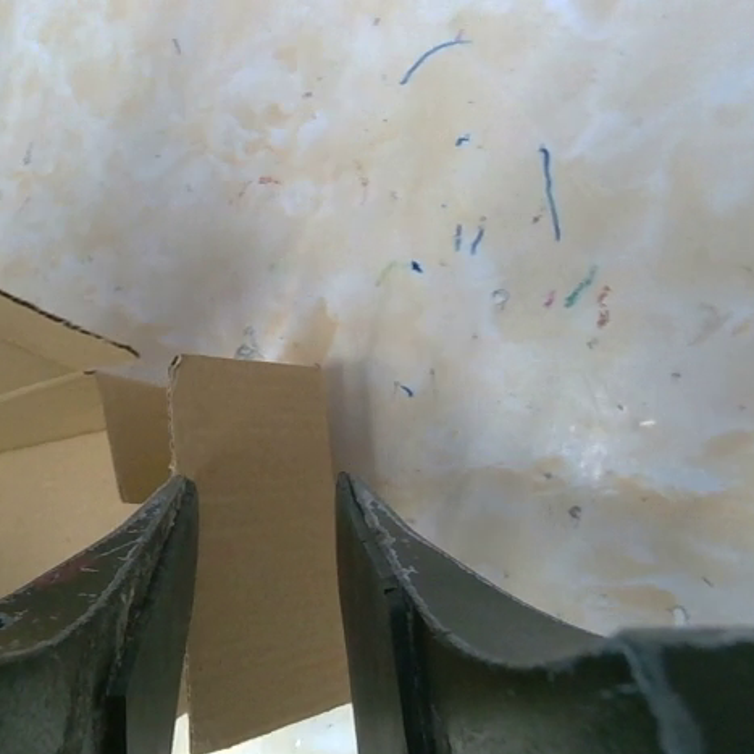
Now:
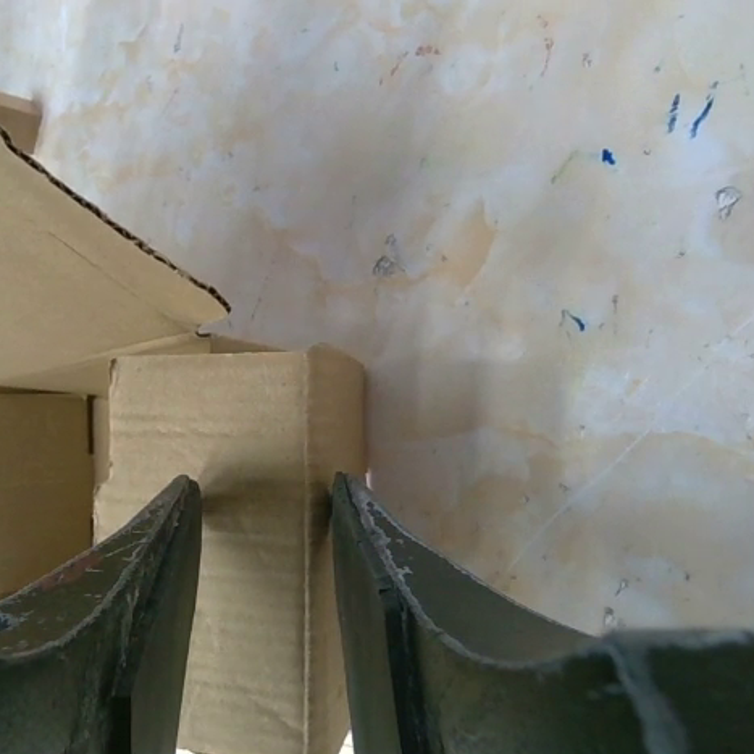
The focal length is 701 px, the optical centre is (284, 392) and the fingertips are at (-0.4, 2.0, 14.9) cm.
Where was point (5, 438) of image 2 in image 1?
out of view
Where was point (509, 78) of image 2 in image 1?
[337, 206]
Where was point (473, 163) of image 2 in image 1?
[314, 270]
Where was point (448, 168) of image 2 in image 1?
[293, 273]
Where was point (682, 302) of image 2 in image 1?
[478, 371]
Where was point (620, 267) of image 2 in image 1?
[433, 347]
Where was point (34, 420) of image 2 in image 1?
out of view
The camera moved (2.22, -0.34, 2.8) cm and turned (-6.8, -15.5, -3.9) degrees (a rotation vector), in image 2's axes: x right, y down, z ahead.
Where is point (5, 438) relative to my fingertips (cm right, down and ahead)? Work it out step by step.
Match in image 1: out of view, so can't triangulate
Depth by eye ~ 29.9 cm
Right of the camera = (x - centre x) * depth / focal length = (5 - 284) * 29.9 / 701 = -11.9 cm
Down from the camera = (y - centre y) * depth / focal length = (438 - 392) * 29.9 / 701 = 2.0 cm
From the fingertips = (right, down, depth) - fingertips = (-11.9, 2.0, 29.9) - (-0.4, 2.0, 14.9) = (-11.5, 0.0, 15.0) cm
Would the fingertips close on that exact spot? no
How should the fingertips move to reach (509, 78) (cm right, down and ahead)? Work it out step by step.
Match in image 1: (337, 206)
Lens distortion: small
Without the rotation = (337, 206) rotated by (6.8, 15.5, 3.9) degrees = (561, 109)
Disparity in x = 561 - 509 = 52 px
Pixels from centre = 561 - 284 = 277 px
Depth = (focal length * move right - pixels from centre * move ahead) / disparity = (701 * 2.22 - 277 * 2.8) / 52 = (1556.22 - 775.6) / 52 = 780.62 / 52 = 15.0 cm
Right of the camera = (x - centre x) * depth / focal length = (509 - 284) * 15.0 / 701 = 4.8 cm
Down from the camera = (y - centre y) * depth / focal length = (78 - 392) * 15.0 / 701 = -6.7 cm
From the fingertips = (right, down, depth) - fingertips = (4.8, -6.7, 15.0) - (-0.4, 2.0, 14.9) = (5.2, -8.7, 0.1) cm
Would the fingertips close on that exact spot? no
